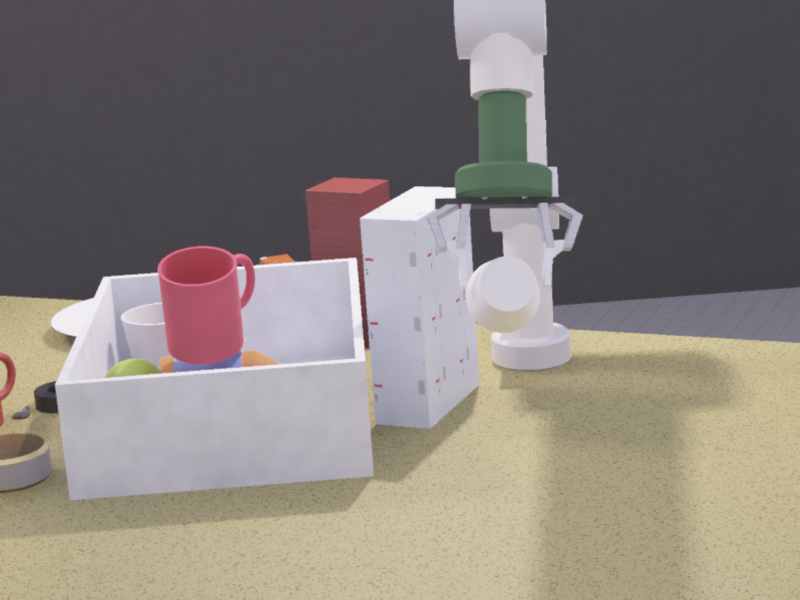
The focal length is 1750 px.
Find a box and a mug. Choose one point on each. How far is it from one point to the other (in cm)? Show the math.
Box: pixel (416, 312), depth ≈ 181.2 cm
Mug: pixel (204, 306), depth ≈ 181.2 cm
Difference across the image ≈ 22.0 cm
Depth difference = 181.2 - 181.2 = 0.0 cm
Total distance = √(difference across the image² + depth difference²) = √(22.0² + 0.0²) = 22.0 cm
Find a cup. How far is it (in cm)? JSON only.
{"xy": [503, 295], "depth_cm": 144.3}
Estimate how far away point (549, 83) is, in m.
4.57
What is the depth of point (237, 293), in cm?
184.1
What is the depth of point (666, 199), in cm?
467.2
